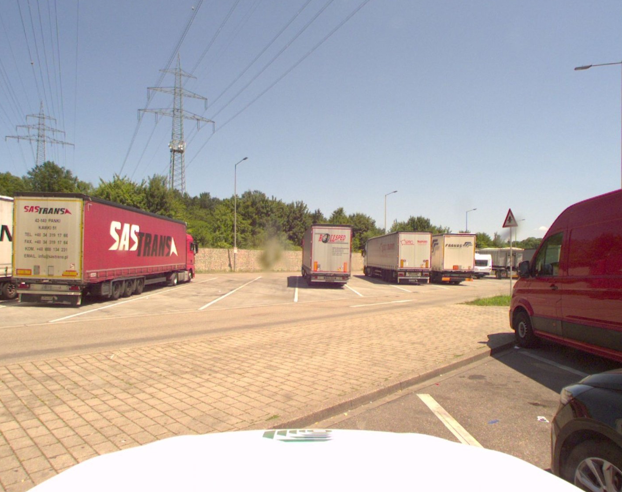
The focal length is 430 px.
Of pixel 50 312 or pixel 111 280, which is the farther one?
pixel 111 280

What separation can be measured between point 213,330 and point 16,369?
4.68 meters

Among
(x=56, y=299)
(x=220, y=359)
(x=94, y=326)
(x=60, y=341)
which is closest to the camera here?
(x=220, y=359)

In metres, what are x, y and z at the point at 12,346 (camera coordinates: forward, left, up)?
(7.88, 5.76, -1.90)

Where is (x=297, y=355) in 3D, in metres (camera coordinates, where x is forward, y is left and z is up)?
(6.64, 0.23, -1.70)

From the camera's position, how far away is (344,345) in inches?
300

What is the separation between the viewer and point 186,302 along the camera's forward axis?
1773 centimetres

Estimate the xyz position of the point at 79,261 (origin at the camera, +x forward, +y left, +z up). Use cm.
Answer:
(1441, 805, -56)

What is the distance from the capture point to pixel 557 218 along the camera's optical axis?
7260 mm

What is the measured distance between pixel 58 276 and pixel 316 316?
30.8ft

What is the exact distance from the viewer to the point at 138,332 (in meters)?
9.61

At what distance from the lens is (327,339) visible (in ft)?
26.8

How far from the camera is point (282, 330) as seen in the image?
891cm

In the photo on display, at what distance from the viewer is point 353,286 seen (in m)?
30.2

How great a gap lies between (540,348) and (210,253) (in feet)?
136

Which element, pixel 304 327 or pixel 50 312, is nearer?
pixel 304 327

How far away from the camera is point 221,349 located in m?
7.20

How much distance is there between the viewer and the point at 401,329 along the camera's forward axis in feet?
31.2

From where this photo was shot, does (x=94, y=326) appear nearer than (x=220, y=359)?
No

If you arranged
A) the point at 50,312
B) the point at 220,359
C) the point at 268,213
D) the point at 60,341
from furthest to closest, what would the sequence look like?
the point at 268,213 > the point at 50,312 > the point at 60,341 > the point at 220,359

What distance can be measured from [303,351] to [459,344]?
118 inches

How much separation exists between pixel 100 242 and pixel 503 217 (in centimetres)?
1578

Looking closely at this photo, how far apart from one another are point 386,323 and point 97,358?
6539 mm
